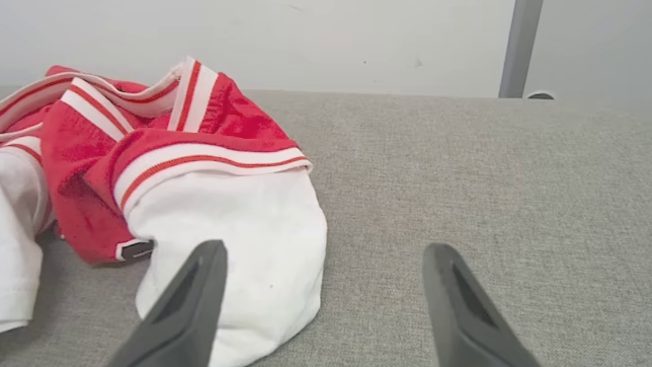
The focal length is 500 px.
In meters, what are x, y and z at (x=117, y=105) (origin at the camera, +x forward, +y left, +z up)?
(0.261, 0.110, 0.041)

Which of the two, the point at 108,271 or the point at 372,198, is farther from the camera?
the point at 372,198

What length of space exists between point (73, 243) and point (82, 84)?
79 mm

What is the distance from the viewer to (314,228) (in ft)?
0.720

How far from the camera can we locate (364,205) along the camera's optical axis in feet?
0.912

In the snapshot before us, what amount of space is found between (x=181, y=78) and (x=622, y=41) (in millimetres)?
554

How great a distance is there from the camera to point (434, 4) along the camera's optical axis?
572 mm

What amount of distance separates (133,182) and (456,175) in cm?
18.4

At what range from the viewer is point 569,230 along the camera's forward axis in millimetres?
263

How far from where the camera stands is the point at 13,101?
287 mm

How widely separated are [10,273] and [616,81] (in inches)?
26.11

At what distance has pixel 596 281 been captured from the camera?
235mm

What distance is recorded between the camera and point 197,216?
20.9cm

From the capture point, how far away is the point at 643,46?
0.595m

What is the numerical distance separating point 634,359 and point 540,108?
0.763 feet

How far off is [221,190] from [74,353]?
0.089m

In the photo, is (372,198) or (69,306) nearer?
(69,306)

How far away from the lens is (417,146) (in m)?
0.331

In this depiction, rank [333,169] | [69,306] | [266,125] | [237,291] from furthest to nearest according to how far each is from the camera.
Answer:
[333,169], [266,125], [69,306], [237,291]

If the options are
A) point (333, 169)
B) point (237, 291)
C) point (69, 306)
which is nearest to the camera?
point (237, 291)

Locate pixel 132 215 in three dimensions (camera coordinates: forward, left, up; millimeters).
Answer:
(205, 80, -13)

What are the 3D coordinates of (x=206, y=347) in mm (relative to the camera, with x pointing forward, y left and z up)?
(88, 21, -28)

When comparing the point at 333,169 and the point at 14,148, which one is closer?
the point at 14,148
